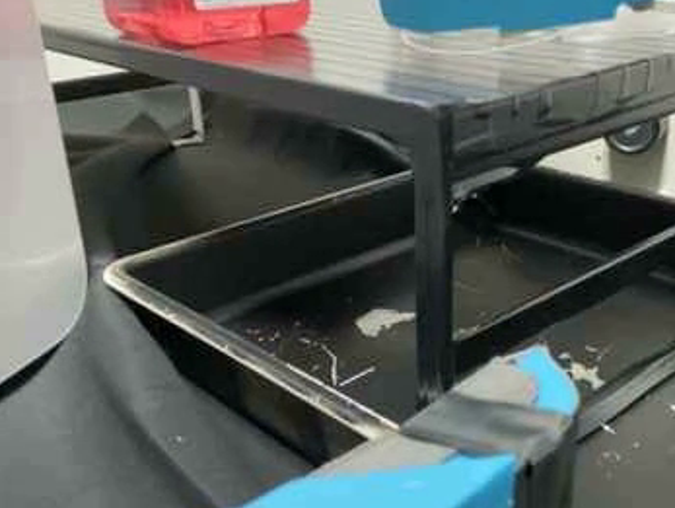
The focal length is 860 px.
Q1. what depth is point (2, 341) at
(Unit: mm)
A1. Approx. 367mm.

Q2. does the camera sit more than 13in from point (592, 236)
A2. Yes.

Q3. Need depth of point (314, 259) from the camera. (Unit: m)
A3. Approx. 0.464m.

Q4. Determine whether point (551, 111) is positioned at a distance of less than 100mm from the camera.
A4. No.

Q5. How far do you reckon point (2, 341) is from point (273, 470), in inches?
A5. Approx. 5.2in.

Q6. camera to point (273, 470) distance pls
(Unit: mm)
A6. Approx. 305mm.

